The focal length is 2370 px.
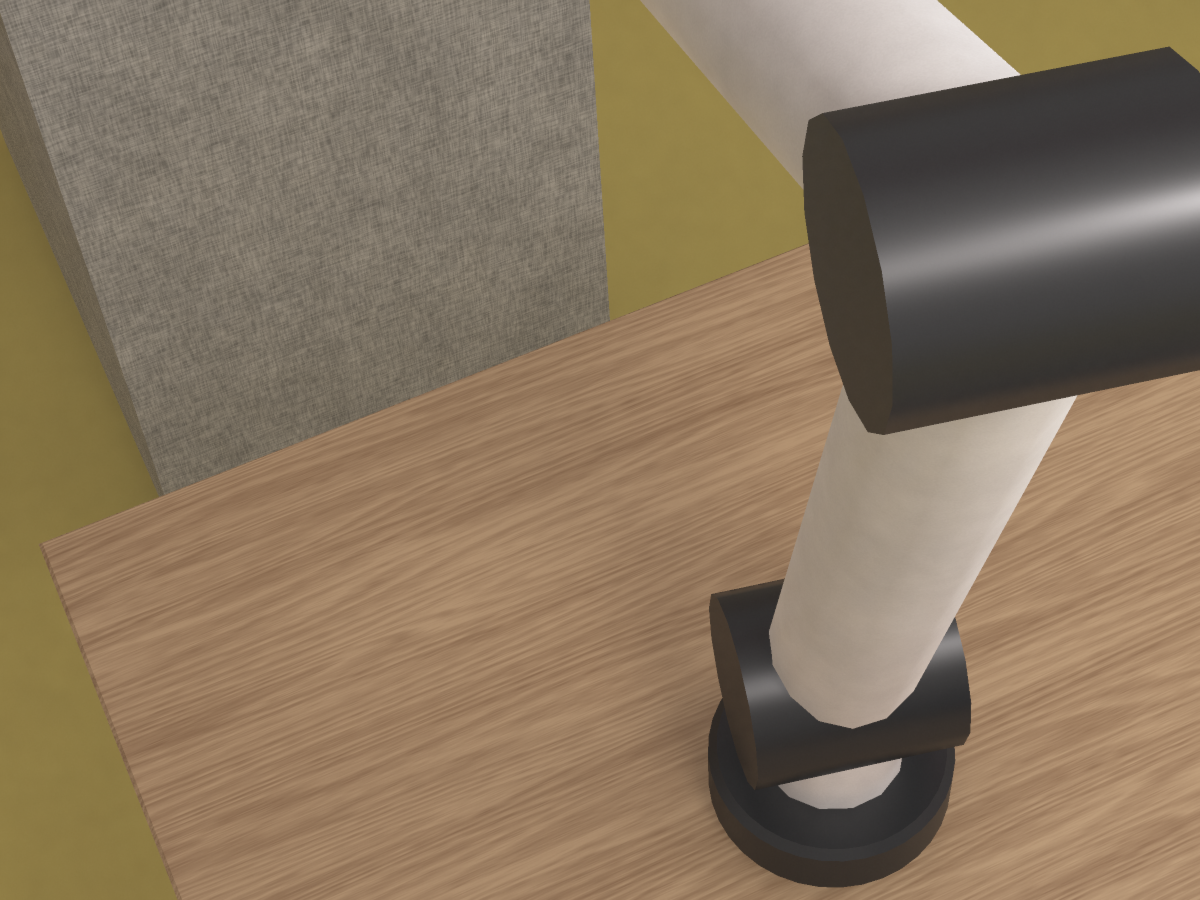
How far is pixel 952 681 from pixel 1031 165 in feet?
1.449

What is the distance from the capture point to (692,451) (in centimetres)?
122.4

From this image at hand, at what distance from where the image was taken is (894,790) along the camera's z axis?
106.7 centimetres

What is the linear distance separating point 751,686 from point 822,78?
378 mm

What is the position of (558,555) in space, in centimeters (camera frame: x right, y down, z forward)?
(-2.1, 5.3, 119.0)

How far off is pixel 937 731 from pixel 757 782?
3.11 inches

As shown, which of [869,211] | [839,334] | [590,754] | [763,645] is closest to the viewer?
[869,211]

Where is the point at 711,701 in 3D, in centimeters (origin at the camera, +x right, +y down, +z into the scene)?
(5.4, 12.1, 113.7)

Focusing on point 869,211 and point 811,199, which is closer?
point 869,211

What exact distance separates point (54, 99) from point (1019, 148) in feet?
3.980

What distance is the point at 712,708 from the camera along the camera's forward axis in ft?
3.725

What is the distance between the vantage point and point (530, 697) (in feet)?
3.750

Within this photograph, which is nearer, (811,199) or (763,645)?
(811,199)

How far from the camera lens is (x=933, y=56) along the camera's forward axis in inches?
25.30

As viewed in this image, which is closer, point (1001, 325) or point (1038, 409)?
point (1001, 325)

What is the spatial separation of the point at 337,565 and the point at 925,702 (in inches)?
13.34

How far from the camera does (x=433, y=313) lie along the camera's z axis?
6.709 feet

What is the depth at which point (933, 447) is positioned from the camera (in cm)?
68.0

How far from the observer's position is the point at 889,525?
75.2 cm

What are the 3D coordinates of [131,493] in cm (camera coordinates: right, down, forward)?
(-43.6, 4.1, 220.6)

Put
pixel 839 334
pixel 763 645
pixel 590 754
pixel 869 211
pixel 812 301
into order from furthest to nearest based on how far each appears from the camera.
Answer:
1. pixel 812 301
2. pixel 590 754
3. pixel 763 645
4. pixel 839 334
5. pixel 869 211

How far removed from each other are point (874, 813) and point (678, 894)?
0.098 meters

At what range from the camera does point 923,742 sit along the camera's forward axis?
1.004m
